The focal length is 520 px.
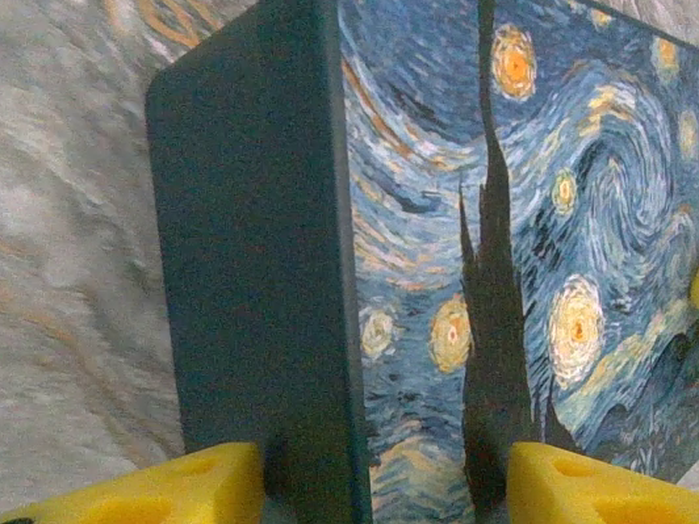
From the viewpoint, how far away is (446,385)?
90 mm

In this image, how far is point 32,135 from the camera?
0.111 meters

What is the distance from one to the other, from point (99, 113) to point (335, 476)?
95 mm

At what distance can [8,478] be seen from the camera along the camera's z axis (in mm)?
109

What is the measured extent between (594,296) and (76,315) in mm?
120

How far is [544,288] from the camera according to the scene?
10.9cm

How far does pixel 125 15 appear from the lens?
0.122 meters

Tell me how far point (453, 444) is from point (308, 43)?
7.0cm

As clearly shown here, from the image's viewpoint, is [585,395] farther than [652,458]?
No

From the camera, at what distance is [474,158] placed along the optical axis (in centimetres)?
9.5

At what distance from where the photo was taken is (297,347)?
8.5 centimetres

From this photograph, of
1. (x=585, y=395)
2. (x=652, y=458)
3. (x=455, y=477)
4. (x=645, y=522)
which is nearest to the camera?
(x=645, y=522)

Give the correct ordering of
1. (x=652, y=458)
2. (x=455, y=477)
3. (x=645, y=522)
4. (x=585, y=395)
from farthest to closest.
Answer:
(x=652, y=458), (x=585, y=395), (x=455, y=477), (x=645, y=522)

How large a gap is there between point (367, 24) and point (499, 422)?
0.244ft

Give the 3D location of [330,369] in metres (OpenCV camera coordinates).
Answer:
(-0.003, 0.017, 0.079)

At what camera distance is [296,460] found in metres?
0.089

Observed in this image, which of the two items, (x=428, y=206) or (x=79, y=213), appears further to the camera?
(x=79, y=213)

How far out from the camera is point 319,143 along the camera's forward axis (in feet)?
0.245

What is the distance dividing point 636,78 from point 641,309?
0.061 metres

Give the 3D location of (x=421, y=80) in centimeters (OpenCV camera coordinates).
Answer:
(1.2, -3.0, 8.5)

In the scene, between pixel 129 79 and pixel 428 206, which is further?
pixel 129 79

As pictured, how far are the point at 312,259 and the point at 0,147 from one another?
7.5cm

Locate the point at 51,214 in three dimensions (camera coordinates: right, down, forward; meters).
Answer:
(-0.064, -0.010, 0.113)
